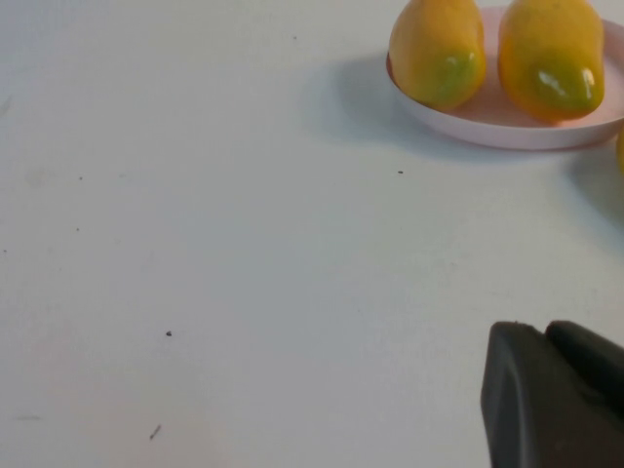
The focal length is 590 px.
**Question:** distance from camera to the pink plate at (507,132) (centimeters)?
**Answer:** Depth: 35.7 centimeters.

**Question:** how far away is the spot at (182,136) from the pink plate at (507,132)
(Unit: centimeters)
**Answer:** 21.5 centimeters

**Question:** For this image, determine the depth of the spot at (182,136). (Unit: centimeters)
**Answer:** Roughly 41.4 centimeters.

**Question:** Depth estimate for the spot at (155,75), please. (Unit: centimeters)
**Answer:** 48.7 centimeters, roughly.

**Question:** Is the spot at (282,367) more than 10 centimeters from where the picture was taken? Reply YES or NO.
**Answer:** YES.

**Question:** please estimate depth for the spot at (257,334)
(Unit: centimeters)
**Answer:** About 27.8 centimeters from the camera.

